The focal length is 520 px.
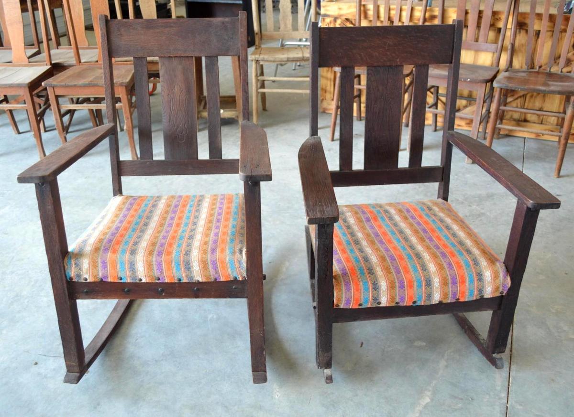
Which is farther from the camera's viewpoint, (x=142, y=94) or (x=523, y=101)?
(x=523, y=101)

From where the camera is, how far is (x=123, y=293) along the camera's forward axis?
4.47 ft

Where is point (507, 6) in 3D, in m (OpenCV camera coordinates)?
(1.19, -1.09, 2.81)

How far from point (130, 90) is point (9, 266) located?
4.63 feet

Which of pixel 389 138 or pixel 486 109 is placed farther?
pixel 486 109

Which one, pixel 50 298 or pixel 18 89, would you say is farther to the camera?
pixel 18 89

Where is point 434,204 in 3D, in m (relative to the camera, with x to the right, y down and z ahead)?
(0.46, -0.01, 1.63)

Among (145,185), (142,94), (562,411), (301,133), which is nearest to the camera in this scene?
(562,411)

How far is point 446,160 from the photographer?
164 centimetres

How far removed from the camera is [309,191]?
1.27m

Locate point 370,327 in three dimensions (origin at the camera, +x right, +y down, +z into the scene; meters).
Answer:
(0.28, 0.40, 1.73)

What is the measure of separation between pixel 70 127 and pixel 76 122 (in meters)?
0.13

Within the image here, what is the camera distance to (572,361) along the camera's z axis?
156 cm

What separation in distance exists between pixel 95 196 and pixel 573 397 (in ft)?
7.32

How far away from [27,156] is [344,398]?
259 cm

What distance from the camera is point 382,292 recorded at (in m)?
1.28

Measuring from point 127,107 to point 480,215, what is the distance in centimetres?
192

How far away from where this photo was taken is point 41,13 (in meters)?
3.19

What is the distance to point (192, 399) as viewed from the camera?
145cm

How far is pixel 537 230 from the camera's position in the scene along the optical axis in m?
2.27

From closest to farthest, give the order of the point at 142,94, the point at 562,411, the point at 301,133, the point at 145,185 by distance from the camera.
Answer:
the point at 562,411 → the point at 142,94 → the point at 145,185 → the point at 301,133

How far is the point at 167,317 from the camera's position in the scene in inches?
70.5

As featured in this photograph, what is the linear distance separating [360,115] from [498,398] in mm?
2487
